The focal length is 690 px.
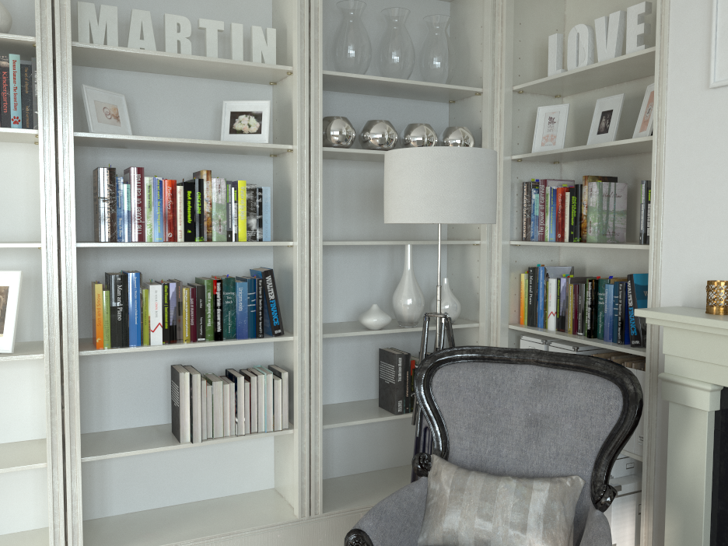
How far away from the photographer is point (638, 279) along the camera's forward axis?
273cm

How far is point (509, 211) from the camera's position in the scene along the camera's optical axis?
3317 mm

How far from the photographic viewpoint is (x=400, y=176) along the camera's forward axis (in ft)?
8.16

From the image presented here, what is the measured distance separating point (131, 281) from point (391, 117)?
155cm

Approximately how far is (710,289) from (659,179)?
505 millimetres

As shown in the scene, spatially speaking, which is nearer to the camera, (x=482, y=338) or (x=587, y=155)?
(x=587, y=155)

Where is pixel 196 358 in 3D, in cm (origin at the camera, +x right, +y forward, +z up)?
(-76, 312, -39)

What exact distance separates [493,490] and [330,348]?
1.40 meters

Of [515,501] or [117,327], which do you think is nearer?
[515,501]

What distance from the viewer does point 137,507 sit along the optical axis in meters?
3.05

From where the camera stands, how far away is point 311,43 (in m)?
2.87

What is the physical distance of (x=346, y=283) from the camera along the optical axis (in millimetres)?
3434

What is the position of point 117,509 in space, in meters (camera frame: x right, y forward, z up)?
(-1.07, 3.01, -1.03)

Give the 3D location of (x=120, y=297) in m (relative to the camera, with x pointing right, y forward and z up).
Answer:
(-0.94, 2.67, -0.09)

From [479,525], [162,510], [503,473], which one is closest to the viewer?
[479,525]

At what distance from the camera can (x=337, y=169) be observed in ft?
11.1

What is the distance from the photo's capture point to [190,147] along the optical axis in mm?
2879

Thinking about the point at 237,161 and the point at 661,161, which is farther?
the point at 237,161

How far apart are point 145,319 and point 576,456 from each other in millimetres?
1684

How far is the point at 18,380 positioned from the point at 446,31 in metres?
2.62

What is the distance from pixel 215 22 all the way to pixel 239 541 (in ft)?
7.06

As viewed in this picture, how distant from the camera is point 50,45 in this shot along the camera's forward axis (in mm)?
2445

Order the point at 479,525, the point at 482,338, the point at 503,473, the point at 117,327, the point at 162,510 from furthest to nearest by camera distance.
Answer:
the point at 482,338 > the point at 162,510 > the point at 117,327 > the point at 503,473 > the point at 479,525
